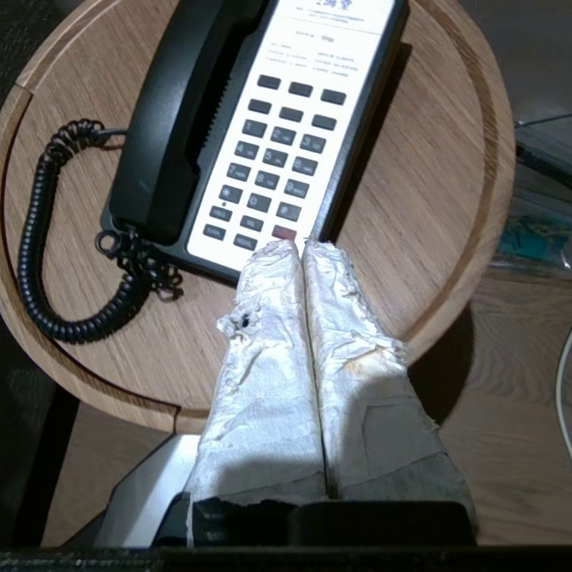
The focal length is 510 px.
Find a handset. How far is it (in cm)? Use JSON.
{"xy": [209, 25], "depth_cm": 31.3}
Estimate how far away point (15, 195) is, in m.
0.405
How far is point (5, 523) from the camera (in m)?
0.807
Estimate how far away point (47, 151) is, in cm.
39.3
